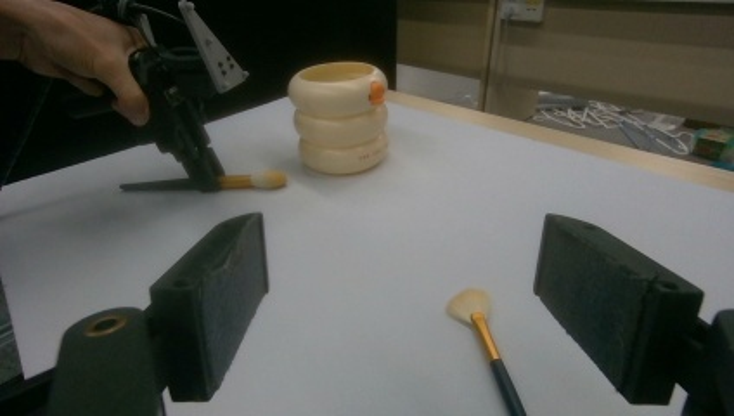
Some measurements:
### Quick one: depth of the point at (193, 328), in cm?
around 6.4 cm

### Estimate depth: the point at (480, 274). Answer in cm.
around 27.7 cm

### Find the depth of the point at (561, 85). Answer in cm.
around 151.3 cm

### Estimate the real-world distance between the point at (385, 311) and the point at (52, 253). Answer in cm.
around 29.3 cm

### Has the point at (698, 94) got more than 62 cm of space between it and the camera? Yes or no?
yes

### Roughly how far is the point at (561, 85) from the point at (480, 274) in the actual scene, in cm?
around 152.4 cm

